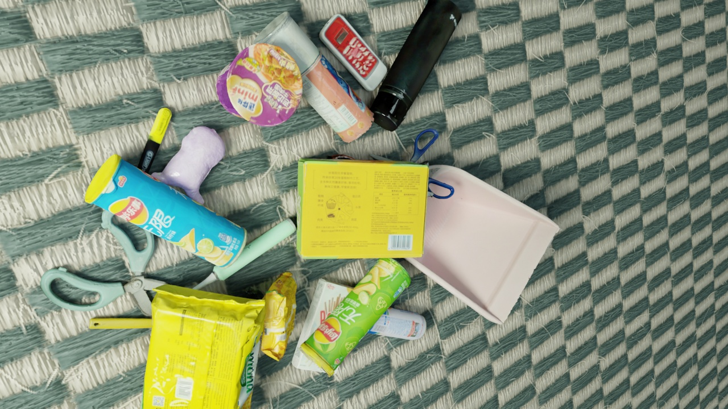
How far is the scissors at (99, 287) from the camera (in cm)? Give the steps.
Edge pixels: (40, 282), (165, 282)
Physical size parallel to the image plane ≈ 17.2 cm
Apparent size = 165 - 40 = 125 px
Focal length ≈ 520 px
Depth = focal length × physical size / apparent size = 520 × 17.2 / 125 = 71.6 cm
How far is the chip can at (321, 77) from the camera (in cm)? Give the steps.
Edge pixels: (268, 23), (365, 133)
Physical size parallel to the image plane ≈ 23.0 cm
Apparent size = √((365 - 268)² + (133 - 23)²) = 147 px
Depth = focal length × physical size / apparent size = 520 × 23.0 / 147 = 81.4 cm
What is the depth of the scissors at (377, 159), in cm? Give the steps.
Edge pixels: (327, 156), (433, 195)
Physical size parallel to the image plane ≈ 19.6 cm
Apparent size = √((433 - 327)² + (195 - 156)²) = 113 px
Depth = focal length × physical size / apparent size = 520 × 19.6 / 113 = 90.2 cm
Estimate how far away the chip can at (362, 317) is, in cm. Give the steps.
Edge pixels: (402, 265), (314, 362)
Physical size parallel to the image plane ≈ 22.3 cm
Apparent size = √((402 - 314)² + (362 - 265)²) = 131 px
Depth = focal length × physical size / apparent size = 520 × 22.3 / 131 = 88.5 cm
